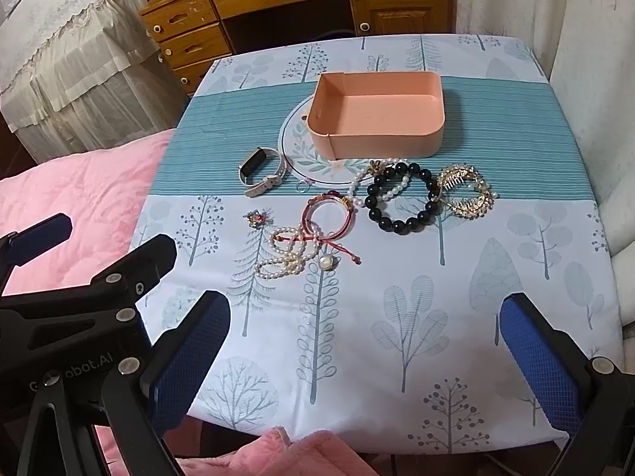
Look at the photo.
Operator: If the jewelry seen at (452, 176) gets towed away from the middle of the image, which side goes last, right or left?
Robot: left
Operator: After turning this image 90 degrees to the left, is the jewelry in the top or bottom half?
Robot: top
